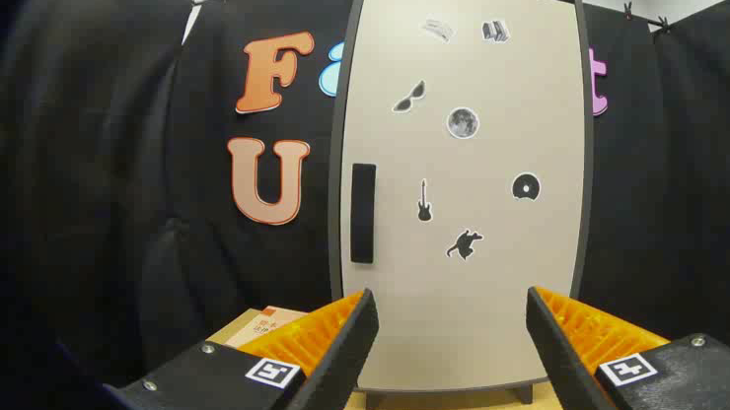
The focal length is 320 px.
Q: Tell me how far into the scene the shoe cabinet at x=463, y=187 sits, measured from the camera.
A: 40.0 centimeters
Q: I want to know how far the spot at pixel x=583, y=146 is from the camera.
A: 37.2 centimeters
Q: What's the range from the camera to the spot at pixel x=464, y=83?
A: 38.1 centimeters
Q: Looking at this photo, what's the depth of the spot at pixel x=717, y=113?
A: 43.5 centimeters
